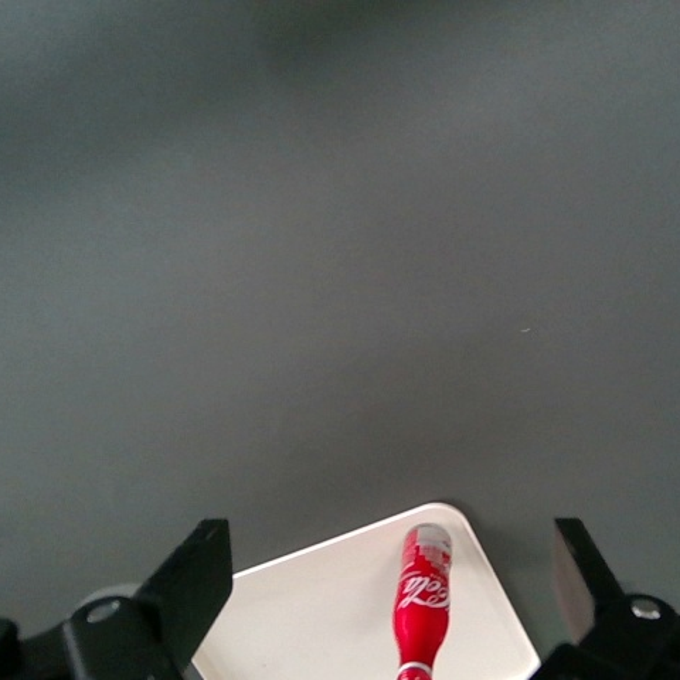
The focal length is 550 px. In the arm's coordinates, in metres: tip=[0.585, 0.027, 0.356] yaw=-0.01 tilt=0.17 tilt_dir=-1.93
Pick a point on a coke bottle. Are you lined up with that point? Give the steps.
Coke bottle: at (421, 601)
Spot straight below the gripper: (433, 286)
Error right in the picture ≈ -0.010 m
Error up in the picture ≈ -0.262 m
Picture right, in the arm's axes = (cos(yaw), sin(yaw)) = (cos(-0.01), sin(-0.01)) = (1.000, -0.010)
Picture up, in the arm's axes = (-sin(yaw), cos(yaw)) = (0.010, 1.000)
Move = error right × picture right + error up × picture up = -0.010 × (1.000, -0.010) + (-0.262) × (0.010, 1.000) = (-0.013, -0.262) m
New position = tip + move = (0.585, 0.027) + (-0.013, -0.262) = (0.572, -0.235) m
Distance to move = √((-0.013)² + (-0.262)²) = 0.262 m
Lined up (within 0.02 m)? 0.262 ≥ 0.02, so no
